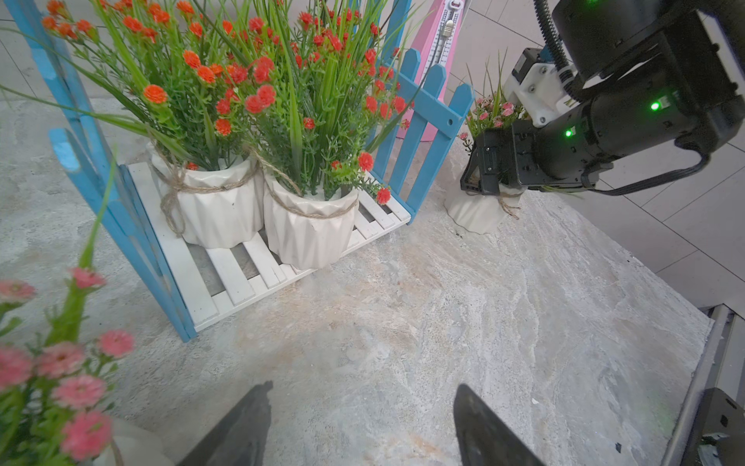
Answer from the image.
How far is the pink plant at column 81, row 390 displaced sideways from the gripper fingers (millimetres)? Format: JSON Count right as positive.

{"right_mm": -78}

